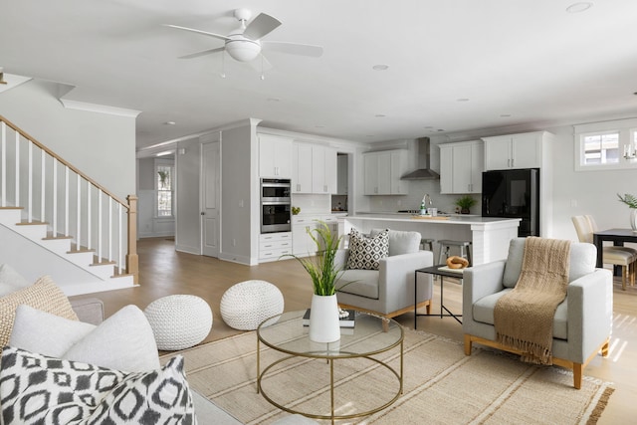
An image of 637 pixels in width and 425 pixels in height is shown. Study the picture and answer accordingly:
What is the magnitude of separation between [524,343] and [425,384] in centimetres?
72

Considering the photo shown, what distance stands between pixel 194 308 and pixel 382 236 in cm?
191

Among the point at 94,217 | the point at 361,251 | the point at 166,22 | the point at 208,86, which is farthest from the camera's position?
the point at 94,217

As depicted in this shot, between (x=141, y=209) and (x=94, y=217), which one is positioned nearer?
(x=94, y=217)

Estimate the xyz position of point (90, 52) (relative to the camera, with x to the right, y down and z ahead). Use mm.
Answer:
(-2149, -1508, 3785)

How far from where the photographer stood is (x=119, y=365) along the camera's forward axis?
108 centimetres

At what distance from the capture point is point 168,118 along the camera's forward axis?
6766mm

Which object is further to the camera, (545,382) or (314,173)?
(314,173)

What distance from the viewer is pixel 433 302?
4422 millimetres

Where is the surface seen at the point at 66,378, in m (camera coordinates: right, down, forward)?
(-0.59, 0.39, 0.94)

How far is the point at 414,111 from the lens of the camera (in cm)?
630

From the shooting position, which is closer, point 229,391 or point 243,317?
point 229,391

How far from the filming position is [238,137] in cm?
729

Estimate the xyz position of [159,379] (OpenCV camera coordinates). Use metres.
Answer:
(-0.33, 0.34, 0.83)

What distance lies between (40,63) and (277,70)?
239cm

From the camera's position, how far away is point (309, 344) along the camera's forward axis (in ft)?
7.23

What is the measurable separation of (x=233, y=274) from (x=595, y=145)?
6350mm

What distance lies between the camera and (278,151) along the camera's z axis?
7477mm

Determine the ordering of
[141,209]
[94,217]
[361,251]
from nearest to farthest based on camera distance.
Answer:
[361,251]
[94,217]
[141,209]

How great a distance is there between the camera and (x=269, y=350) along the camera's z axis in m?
3.07

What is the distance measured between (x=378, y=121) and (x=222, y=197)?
10.7 feet

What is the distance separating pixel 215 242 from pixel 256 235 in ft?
4.17

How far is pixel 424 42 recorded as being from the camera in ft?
11.5
